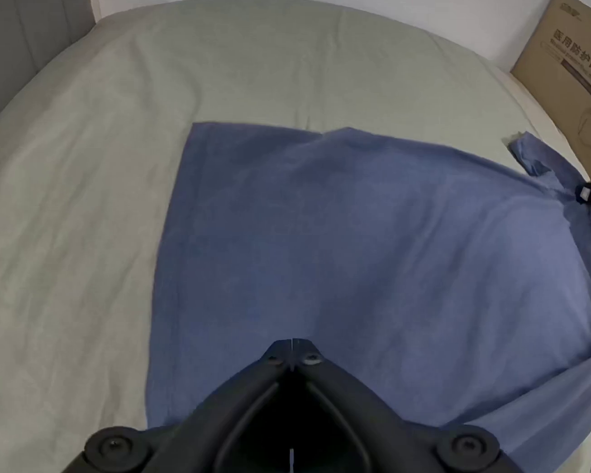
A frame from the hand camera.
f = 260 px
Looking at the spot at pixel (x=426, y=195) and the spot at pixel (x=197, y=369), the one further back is the spot at pixel (x=426, y=195).
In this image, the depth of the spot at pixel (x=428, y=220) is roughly 20.0 cm.
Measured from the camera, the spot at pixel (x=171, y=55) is 28.4 cm away.
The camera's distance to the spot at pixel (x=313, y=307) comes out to 15.5 cm.
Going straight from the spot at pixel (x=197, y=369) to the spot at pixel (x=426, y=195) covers 22.5 cm.
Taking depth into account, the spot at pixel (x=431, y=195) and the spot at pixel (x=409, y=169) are 3.3 cm apart.
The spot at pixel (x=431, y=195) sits 21.4 cm from the camera.
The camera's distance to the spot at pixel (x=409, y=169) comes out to 22.5 cm.
